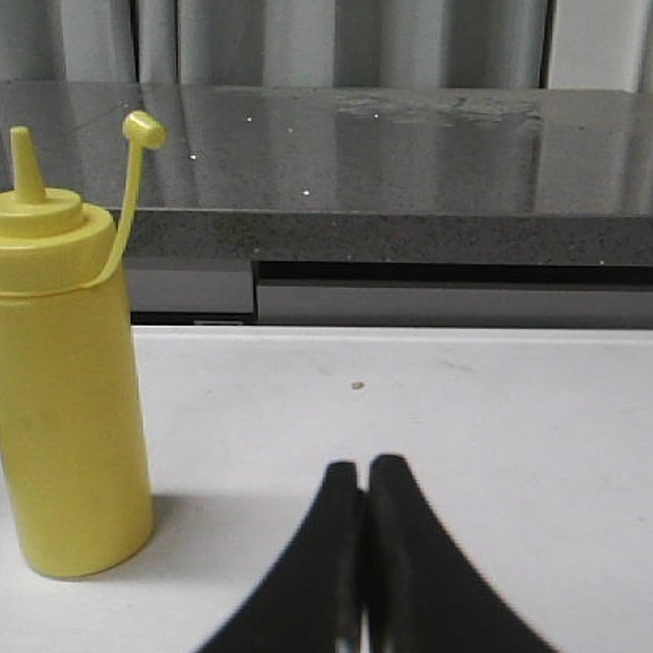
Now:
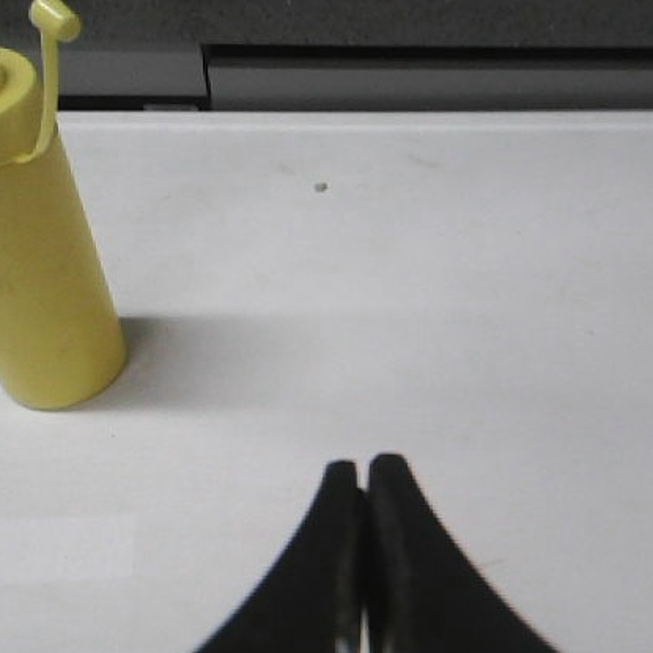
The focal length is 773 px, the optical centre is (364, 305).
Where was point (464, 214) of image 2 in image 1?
[501, 409]
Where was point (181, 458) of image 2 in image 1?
[202, 631]
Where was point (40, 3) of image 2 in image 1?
[131, 118]
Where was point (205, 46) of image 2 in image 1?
[256, 263]
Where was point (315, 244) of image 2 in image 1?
[351, 432]
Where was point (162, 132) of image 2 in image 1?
[208, 340]
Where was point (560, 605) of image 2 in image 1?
out of view
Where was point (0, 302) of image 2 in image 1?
[40, 438]
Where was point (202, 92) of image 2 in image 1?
[249, 309]
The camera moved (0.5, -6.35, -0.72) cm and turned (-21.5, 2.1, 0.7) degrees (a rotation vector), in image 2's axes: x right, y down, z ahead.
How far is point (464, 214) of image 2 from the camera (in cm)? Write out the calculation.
Match in image 1: (501, 409)
Lens distortion: small
Without the rotation = (501, 409) rotated by (21.5, -2.1, -0.7) degrees = (474, 113)
Disparity in y = 113 - 214 = -101 px
Pixels from centre = 113 - 305 = -192 px
Depth = (focal length × move down - pixels from centre × move ahead) / disparity = (773 × (-6.35) - (-192) × (-0.72)) / (-101) = (-4908.55 - 138.24) / (-101) = -5046.79 / (-101) = 50.0 cm
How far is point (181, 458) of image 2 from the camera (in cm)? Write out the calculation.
Match in image 1: (202, 631)
Lens distortion: small
Without the rotation = (202, 631) rotated by (21.5, -2.1, -0.7) degrees = (188, 327)
Disparity in y = 327 - 458 = -131 px
Pixels from centre = 327 - 305 = 22 px
Depth = (focal length × move down - pixels from centre × move ahead) / disparity = (773 × (-6.35) - 22 × (-0.72)) / (-131) = (-4908.55 - (-15.84)) / (-131) = -4892.71 / (-131) = 37.3 cm
